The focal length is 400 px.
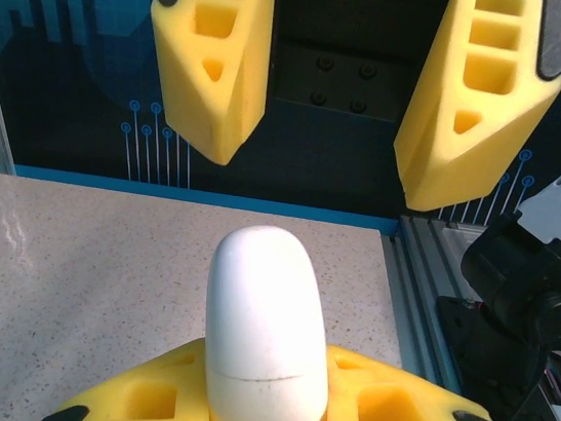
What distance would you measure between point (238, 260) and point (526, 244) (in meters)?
0.319

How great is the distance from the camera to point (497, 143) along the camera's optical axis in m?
0.088

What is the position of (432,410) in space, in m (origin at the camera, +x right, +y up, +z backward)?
(0.024, -0.031, -0.062)

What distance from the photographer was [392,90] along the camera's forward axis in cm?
15.2

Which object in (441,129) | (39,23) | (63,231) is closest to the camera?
(441,129)

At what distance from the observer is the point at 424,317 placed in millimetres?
473

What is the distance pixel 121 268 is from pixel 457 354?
1.255 ft

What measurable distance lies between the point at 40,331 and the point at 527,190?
0.672 metres

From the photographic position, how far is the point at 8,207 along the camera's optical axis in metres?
0.571

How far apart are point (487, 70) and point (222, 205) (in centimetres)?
59.6

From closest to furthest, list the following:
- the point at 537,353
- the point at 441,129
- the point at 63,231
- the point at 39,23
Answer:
1. the point at 441,129
2. the point at 537,353
3. the point at 63,231
4. the point at 39,23

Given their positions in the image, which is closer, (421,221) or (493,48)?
(493,48)

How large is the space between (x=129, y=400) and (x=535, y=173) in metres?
0.680

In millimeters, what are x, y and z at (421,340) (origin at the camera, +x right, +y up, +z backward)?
(153, -142, -437)

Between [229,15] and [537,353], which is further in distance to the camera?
[537,353]

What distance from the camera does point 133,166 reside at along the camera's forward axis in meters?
0.698

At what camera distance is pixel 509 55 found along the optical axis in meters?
0.092

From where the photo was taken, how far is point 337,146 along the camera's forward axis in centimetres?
63.1

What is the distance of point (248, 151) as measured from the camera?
65.5 cm

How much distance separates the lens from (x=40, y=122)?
0.683 metres

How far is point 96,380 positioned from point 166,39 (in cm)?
33.2

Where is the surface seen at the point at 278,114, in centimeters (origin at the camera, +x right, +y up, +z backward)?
(-0.4, 14.8, -62.1)

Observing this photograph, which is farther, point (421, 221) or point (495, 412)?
point (421, 221)
